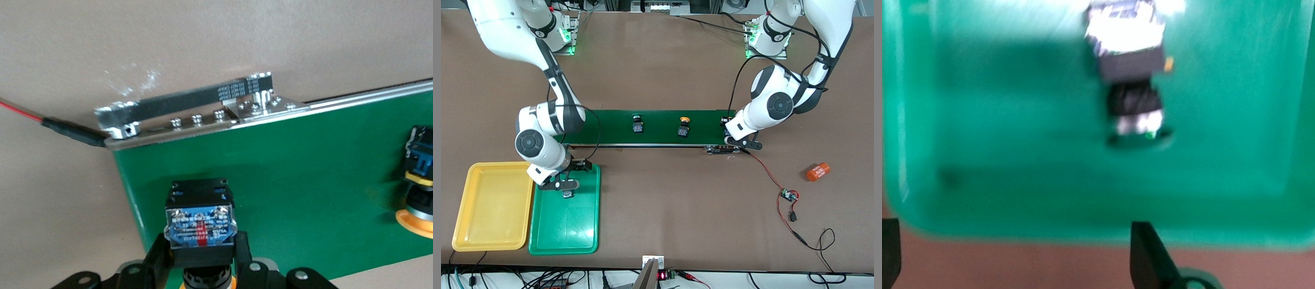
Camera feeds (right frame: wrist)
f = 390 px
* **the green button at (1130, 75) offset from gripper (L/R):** 0.054 m right
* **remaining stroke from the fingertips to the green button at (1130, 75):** 0.041 m
